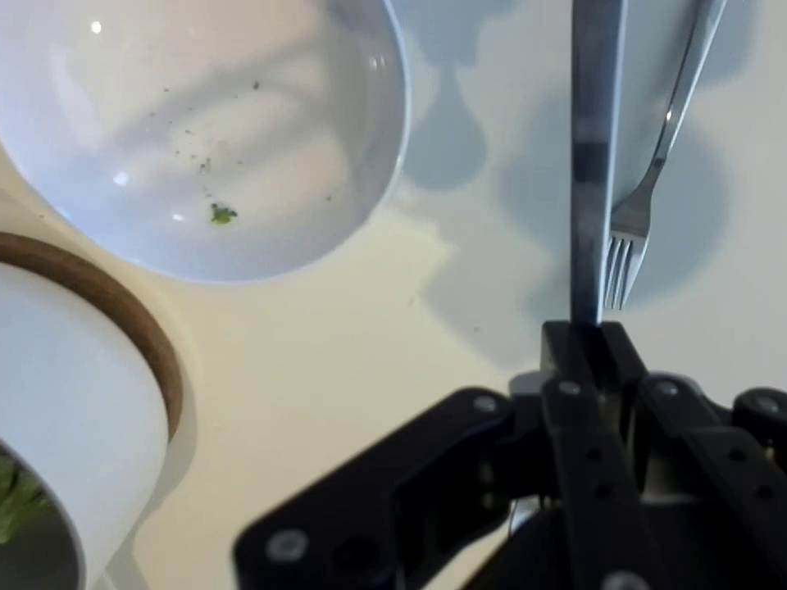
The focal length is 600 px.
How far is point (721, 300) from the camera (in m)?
0.357
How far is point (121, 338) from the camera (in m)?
0.333
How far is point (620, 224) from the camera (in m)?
0.331
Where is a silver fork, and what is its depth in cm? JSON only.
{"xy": [629, 224], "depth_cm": 33.0}
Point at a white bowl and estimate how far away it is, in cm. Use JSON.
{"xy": [177, 105], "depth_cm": 29.8}
